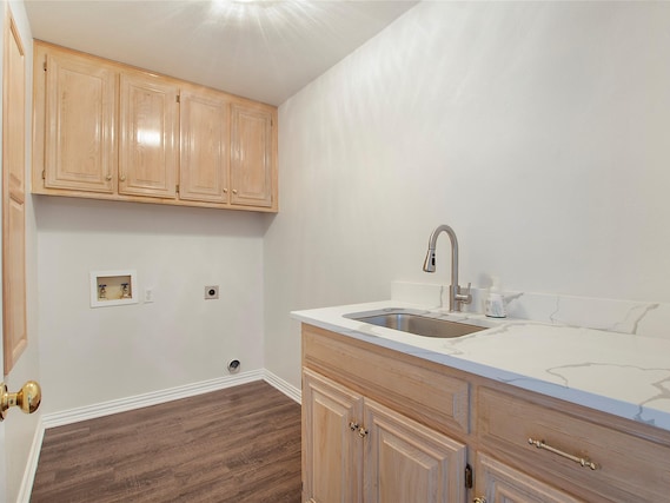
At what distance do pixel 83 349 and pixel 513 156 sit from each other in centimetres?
286

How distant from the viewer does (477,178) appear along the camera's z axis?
1.50 metres

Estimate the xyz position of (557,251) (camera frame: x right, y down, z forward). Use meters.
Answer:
(0.81, 0.00, 1.25)

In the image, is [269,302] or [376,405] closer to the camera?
[376,405]

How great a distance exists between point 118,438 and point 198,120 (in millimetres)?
2182

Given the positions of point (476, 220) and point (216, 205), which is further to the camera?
point (216, 205)

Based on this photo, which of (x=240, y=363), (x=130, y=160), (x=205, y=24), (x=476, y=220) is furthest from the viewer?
(x=240, y=363)

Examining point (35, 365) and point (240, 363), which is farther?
point (240, 363)

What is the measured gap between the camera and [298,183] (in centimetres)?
271

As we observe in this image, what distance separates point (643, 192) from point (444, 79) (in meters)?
0.95

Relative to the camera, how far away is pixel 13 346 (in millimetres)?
1421

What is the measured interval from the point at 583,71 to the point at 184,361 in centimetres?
302

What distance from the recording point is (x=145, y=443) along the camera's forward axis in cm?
212

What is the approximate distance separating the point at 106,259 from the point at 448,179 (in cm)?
237

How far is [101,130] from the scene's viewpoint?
2.28 metres

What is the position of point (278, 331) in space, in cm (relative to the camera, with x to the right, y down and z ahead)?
(-47, 68, 297)

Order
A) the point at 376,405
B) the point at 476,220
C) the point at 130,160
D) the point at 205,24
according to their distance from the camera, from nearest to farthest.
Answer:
the point at 376,405 < the point at 476,220 < the point at 205,24 < the point at 130,160

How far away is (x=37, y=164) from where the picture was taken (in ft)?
6.82

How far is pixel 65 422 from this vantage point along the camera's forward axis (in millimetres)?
2362

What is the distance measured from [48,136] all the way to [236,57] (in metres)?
1.20

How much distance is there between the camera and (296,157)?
2.74 meters

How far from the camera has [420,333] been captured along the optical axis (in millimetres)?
1539

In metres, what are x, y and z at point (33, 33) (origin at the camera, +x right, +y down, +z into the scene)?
(-1.70, -1.23, 2.02)
